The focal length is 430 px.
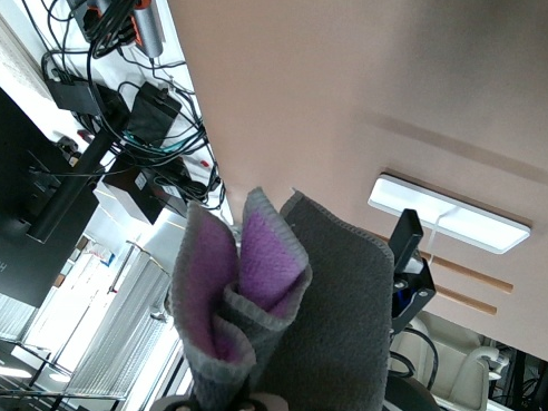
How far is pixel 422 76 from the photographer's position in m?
0.509

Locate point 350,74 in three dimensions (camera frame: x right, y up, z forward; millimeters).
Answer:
(96, 167, 555)

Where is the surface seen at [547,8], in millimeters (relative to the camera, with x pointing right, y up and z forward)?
(236, 171, 385)

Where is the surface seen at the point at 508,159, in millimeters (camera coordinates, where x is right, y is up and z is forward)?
(302, 59, 569)

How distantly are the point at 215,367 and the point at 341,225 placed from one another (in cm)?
10.9

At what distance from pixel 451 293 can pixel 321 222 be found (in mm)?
919

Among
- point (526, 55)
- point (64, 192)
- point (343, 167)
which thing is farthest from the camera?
point (64, 192)

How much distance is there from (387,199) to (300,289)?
2.120 feet

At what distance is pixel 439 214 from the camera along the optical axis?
2.436 ft

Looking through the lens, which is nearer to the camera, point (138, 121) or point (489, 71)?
point (489, 71)

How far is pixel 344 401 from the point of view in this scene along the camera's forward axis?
0.166m

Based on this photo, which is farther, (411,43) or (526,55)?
(411,43)

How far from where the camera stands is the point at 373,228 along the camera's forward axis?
3.008 ft

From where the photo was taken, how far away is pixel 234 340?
13.6cm

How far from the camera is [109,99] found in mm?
905

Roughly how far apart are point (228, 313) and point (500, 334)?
118.8 centimetres

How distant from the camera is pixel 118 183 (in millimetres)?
1098

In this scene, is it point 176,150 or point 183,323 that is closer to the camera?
point 183,323

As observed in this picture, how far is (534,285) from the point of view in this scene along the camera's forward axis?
0.830 m

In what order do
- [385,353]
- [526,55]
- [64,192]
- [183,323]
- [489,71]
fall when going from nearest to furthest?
[183,323] < [385,353] < [526,55] < [489,71] < [64,192]

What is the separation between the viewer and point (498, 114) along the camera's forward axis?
1.670 ft

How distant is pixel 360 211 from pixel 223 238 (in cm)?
72.5

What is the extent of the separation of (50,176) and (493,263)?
3.022ft
